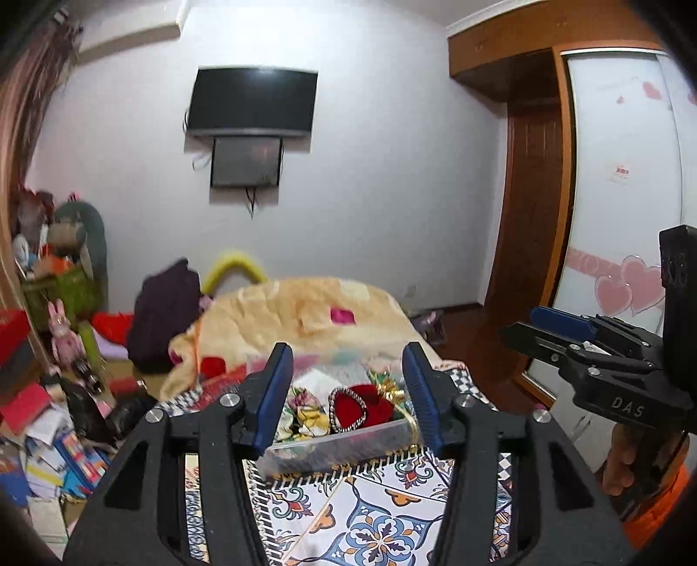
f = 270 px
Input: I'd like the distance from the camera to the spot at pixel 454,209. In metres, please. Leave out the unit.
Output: 1.99
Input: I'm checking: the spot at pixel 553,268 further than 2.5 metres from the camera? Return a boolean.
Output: False
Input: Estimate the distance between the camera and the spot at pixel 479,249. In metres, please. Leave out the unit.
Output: 2.24
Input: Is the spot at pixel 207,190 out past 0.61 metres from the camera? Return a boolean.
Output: True
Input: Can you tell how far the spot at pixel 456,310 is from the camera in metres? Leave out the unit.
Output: 2.37
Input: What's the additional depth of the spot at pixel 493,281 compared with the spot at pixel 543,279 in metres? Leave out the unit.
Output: 0.56
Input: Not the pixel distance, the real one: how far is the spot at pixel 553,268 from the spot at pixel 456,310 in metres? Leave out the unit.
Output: 1.31
